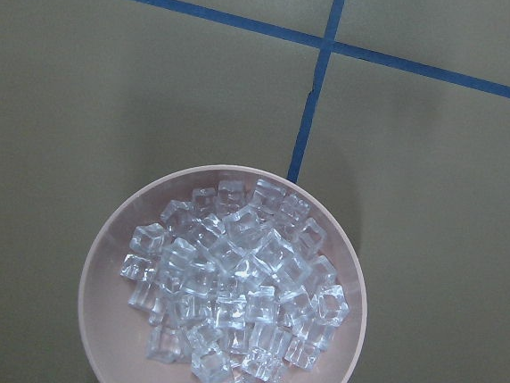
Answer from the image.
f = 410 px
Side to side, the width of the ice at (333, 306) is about 23 millimeters.
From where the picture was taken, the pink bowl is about 321 millimeters away.
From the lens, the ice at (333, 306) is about 328 millimeters away.
